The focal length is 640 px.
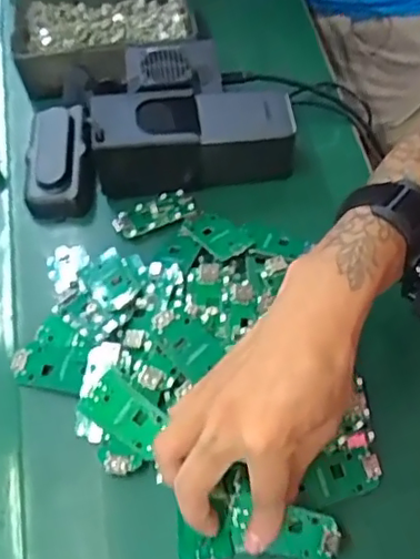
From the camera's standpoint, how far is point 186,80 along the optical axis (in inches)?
21.11

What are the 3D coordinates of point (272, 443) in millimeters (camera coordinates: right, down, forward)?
(32, 84, 320)

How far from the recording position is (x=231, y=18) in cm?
78.7

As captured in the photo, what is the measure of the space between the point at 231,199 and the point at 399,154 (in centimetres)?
17.0

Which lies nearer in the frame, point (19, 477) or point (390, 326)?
point (19, 477)

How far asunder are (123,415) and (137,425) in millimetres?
11

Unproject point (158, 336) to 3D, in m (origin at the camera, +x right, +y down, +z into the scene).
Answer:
(-0.034, 0.039, 0.431)

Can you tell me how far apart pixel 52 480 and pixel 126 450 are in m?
0.053

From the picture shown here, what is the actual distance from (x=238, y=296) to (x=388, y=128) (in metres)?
0.538

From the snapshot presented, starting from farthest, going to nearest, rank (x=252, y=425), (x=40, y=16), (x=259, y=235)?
1. (x=40, y=16)
2. (x=259, y=235)
3. (x=252, y=425)

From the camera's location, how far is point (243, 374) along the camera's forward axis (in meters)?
0.346

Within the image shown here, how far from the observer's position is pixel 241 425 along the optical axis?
0.328 meters

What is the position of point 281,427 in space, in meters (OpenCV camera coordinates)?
(0.037, 0.076, 0.321)

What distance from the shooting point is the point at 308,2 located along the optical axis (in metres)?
0.763

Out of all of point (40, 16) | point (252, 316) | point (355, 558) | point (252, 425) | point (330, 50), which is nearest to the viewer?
point (252, 425)

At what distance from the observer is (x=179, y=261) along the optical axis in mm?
485

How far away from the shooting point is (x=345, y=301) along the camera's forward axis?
1.142 feet

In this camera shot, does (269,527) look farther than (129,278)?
No

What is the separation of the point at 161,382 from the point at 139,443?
0.138 ft

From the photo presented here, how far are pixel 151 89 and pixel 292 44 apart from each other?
1.200 feet

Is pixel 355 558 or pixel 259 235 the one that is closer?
pixel 355 558

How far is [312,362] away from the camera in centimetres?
33.3

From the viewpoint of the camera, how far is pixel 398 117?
885 millimetres
